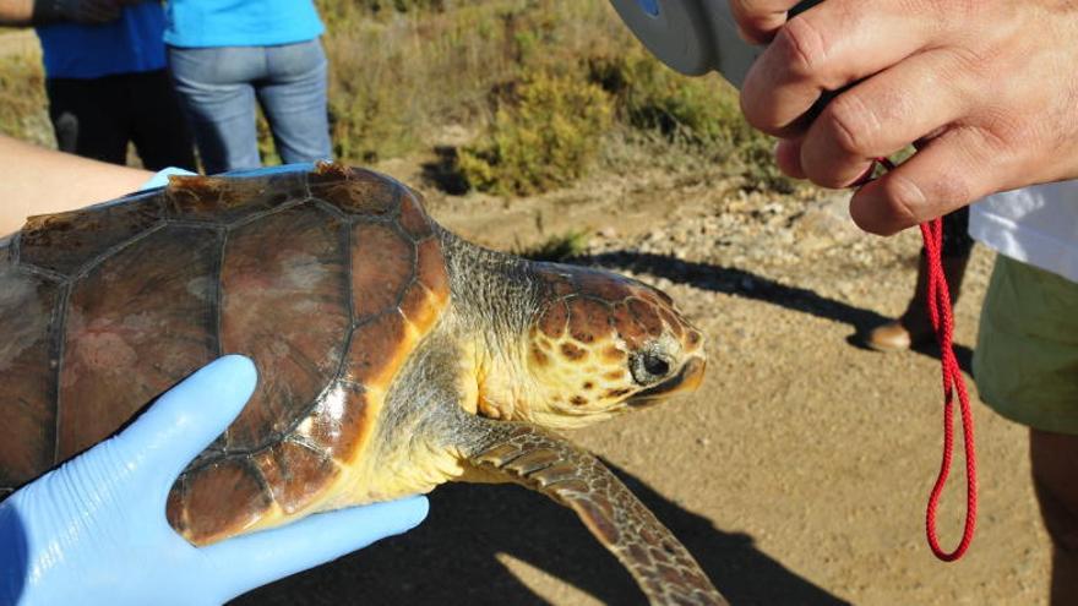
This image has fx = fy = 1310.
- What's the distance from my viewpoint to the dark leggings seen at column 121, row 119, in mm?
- 3390 millimetres
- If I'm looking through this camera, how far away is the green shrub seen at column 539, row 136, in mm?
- 4767 millimetres
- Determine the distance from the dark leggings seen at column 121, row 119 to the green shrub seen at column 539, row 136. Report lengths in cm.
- 175.7 centimetres
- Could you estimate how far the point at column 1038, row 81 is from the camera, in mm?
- 1504 millimetres
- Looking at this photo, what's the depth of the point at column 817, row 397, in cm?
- 318.2 centimetres
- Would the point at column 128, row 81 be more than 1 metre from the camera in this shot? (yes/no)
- yes
